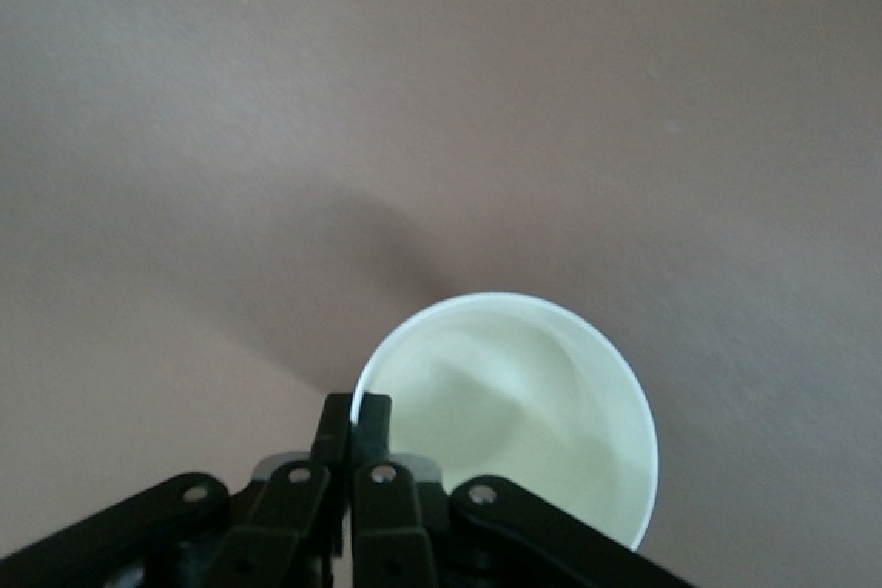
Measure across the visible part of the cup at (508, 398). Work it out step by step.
Actual span ≈ 7.8 cm
Endpoints: (372, 356), (656, 445)
Span in pixels = √((656 - 372)² + (445 - 356)²) = 298 px
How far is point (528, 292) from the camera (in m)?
0.240
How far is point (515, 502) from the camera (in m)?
0.108
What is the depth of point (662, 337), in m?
0.239
